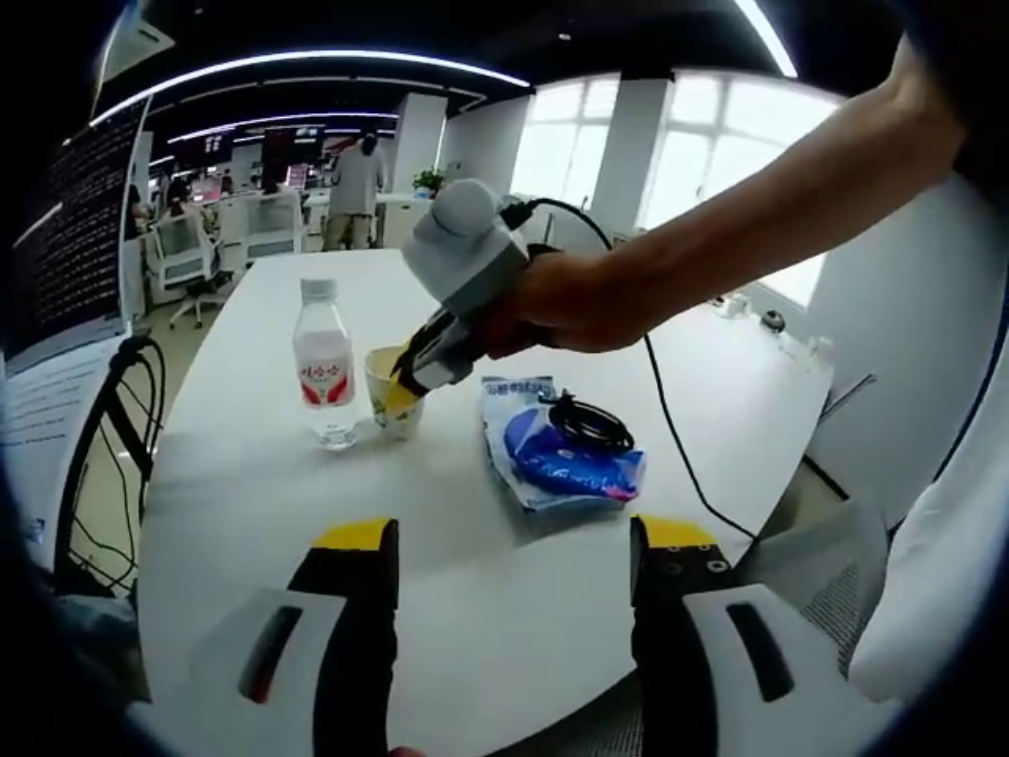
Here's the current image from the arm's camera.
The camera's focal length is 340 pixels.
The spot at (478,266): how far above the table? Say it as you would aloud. twenty-one centimetres
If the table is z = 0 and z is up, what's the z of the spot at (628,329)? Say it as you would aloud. twenty centimetres
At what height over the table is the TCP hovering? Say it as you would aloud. sixteen centimetres
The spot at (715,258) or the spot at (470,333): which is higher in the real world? the spot at (715,258)
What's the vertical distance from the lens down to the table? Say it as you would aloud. twenty-six centimetres
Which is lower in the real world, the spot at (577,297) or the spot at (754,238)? the spot at (577,297)
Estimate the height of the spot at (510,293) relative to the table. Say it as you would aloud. nineteen centimetres
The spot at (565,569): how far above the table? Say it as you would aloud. zero centimetres
